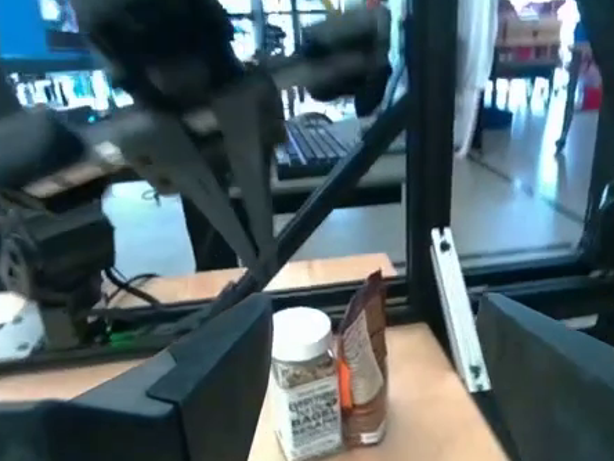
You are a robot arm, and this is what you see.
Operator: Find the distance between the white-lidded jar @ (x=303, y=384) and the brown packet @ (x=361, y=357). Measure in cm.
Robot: about 4.1 cm
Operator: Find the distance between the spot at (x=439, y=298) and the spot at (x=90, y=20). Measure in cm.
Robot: about 36.5 cm
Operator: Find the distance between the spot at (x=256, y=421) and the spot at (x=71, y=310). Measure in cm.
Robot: about 41.3 cm
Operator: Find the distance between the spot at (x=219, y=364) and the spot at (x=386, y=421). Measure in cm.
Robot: about 28.8 cm
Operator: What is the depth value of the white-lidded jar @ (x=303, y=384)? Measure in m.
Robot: about 0.283 m
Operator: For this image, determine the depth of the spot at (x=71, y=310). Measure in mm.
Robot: about 442 mm
